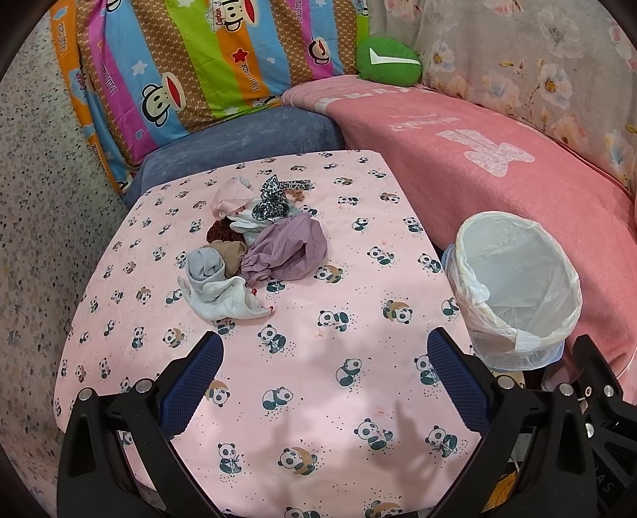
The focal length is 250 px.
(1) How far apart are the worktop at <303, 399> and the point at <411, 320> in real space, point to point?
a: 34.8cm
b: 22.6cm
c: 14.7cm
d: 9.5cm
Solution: c: 14.7cm
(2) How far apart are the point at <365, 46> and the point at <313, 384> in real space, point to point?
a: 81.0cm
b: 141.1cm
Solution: b: 141.1cm
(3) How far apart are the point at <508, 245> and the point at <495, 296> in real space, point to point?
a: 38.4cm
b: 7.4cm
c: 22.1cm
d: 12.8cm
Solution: d: 12.8cm
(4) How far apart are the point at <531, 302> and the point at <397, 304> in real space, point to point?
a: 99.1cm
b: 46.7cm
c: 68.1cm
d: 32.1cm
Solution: d: 32.1cm
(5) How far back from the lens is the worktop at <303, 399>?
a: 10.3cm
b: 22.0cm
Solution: b: 22.0cm
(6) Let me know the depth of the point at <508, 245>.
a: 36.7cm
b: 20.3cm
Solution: a: 36.7cm
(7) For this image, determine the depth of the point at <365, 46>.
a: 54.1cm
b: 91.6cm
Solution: b: 91.6cm
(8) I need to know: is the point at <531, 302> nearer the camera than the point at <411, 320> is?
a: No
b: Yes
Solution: a: No
